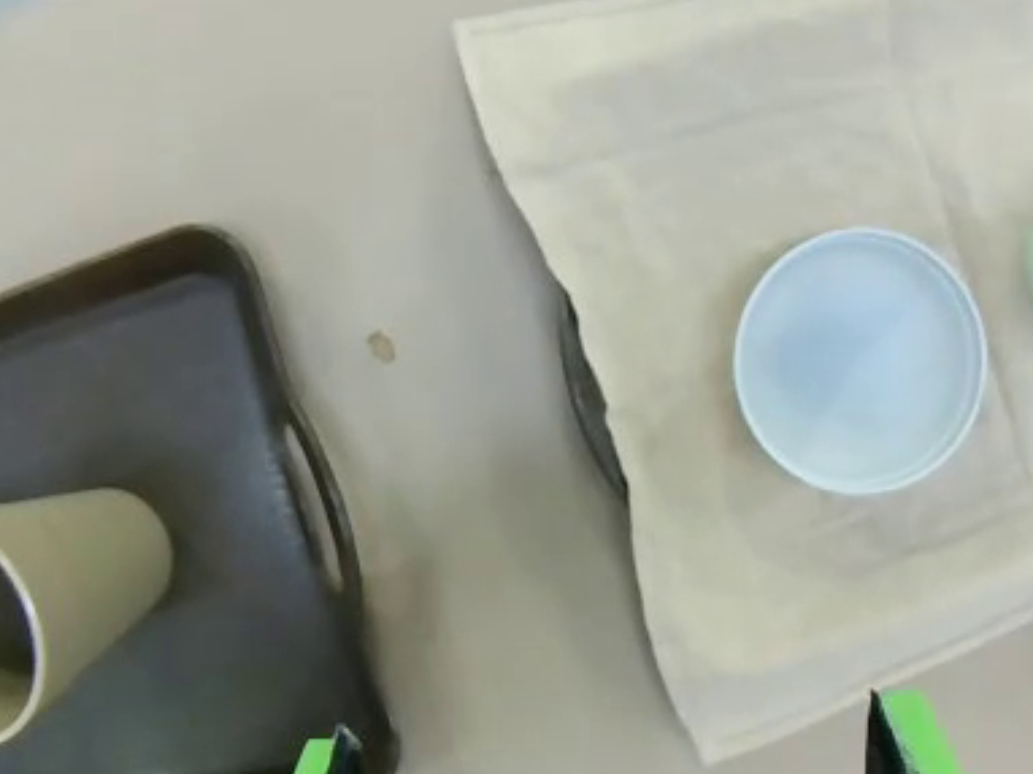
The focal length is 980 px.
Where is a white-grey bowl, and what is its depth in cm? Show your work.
Position in the image: (861, 361)
Edges: (861, 228), (861, 496)
Span in the image = 496 - 228 = 268 px
Real span ≈ 12.5 cm
Distance from the camera = focal length * real span / span in the image = 980 * 12.5 / 268 = 45.7 cm
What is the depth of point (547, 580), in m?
0.471
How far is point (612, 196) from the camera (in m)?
0.457
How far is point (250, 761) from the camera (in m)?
0.452
